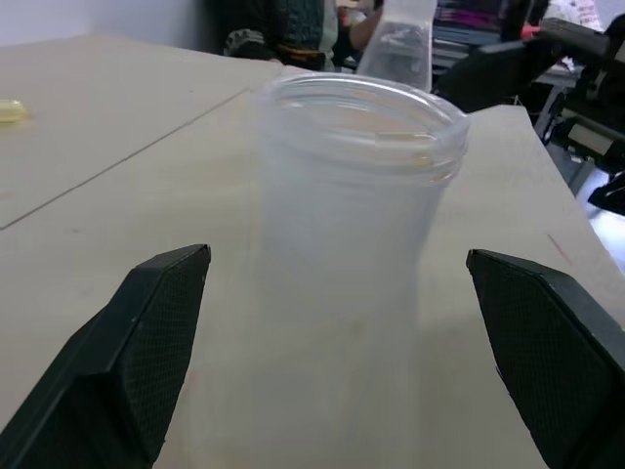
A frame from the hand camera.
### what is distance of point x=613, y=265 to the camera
approximately 29.7 centimeters

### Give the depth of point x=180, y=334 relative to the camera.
approximately 7.8 centimeters

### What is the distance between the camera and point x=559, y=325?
approximately 6.7 centimeters

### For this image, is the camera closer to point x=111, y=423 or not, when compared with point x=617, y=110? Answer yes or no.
yes

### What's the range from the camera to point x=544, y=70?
approximately 17.5 centimeters

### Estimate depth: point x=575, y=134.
approximately 19.7 centimeters

